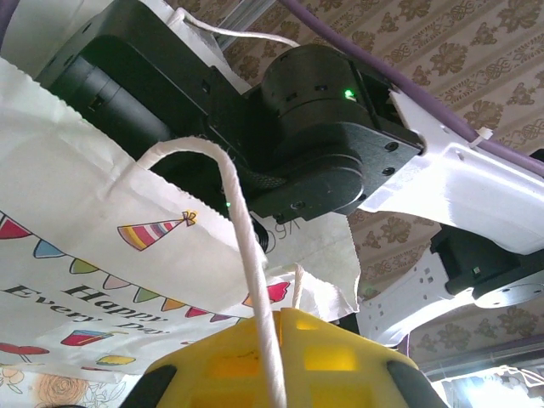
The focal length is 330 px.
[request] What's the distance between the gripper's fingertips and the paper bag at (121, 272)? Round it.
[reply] Approx. 8 centimetres
